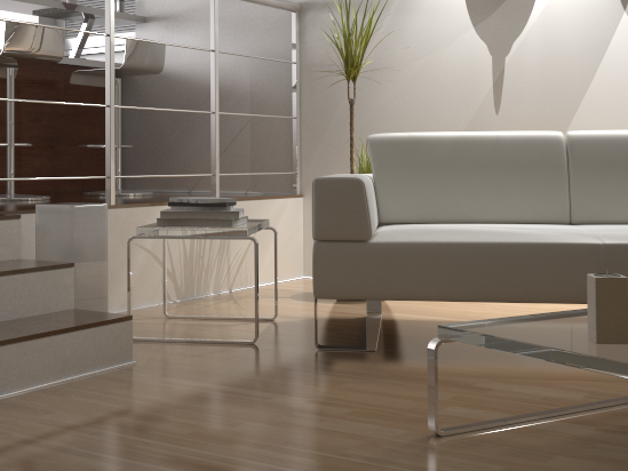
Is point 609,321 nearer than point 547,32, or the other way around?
point 609,321

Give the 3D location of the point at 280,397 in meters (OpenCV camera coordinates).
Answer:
(-0.09, 0.43, 2.73)

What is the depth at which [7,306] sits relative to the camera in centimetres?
300

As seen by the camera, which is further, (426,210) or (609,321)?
(426,210)

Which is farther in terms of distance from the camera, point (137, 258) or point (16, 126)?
point (16, 126)

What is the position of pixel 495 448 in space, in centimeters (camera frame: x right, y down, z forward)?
(39, 46, 229)

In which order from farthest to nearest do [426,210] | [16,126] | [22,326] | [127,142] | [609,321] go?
[127,142] → [16,126] → [426,210] → [22,326] → [609,321]

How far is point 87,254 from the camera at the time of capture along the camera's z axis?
3.56 meters

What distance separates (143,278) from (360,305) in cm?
95

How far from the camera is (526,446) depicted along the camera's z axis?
231 centimetres

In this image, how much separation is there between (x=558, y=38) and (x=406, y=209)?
4.78 ft

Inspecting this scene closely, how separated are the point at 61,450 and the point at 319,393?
2.67ft

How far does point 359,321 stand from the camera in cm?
401

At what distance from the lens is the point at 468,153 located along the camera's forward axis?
382 centimetres

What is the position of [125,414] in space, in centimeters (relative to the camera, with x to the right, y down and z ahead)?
(-47, 45, 252)

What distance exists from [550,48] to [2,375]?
3093mm

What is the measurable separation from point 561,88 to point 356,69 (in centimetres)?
95

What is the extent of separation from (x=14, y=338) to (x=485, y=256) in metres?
1.45

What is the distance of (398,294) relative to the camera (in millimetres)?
3230

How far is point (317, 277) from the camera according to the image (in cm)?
325

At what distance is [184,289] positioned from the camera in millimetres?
4584

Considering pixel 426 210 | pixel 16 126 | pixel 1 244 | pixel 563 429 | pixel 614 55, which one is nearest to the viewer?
pixel 563 429

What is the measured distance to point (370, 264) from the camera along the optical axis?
3228 mm
